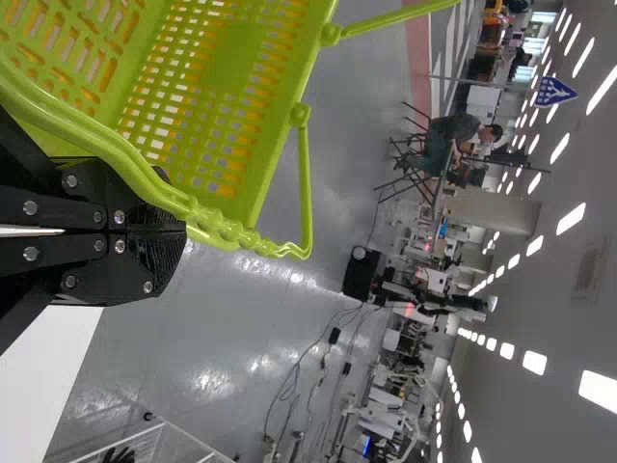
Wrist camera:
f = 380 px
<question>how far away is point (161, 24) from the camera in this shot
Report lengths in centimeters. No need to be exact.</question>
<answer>around 39 centimeters</answer>
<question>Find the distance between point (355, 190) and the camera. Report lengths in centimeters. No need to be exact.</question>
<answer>around 384 centimeters</answer>
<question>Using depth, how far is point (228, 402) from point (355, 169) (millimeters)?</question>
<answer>around 2291 millimeters</answer>
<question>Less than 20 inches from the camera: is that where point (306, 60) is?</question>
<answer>yes</answer>
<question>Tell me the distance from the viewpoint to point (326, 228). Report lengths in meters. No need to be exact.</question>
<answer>around 3.33 meters</answer>
